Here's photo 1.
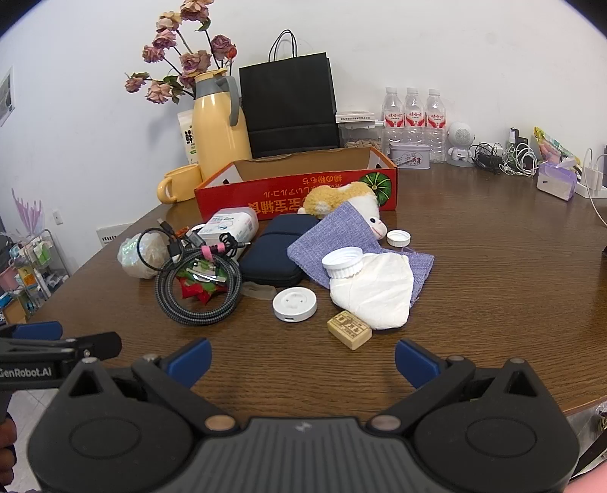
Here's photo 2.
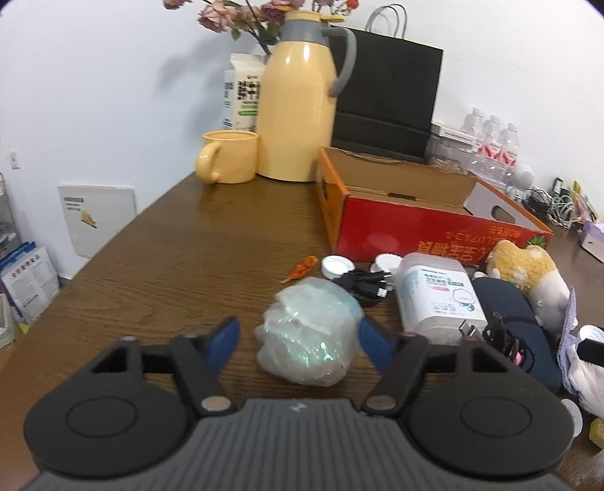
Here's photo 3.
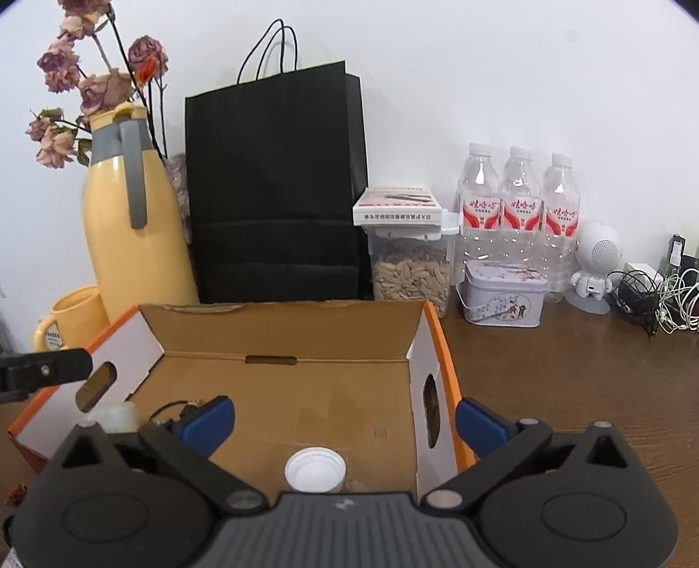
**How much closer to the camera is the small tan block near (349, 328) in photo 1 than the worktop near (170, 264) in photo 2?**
4 centimetres

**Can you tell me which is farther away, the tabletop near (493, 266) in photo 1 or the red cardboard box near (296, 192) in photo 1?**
the red cardboard box

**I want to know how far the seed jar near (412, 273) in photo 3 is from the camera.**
42 centimetres

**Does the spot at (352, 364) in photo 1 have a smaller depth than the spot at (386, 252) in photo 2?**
yes

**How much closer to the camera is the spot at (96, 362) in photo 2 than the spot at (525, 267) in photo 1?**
20 centimetres

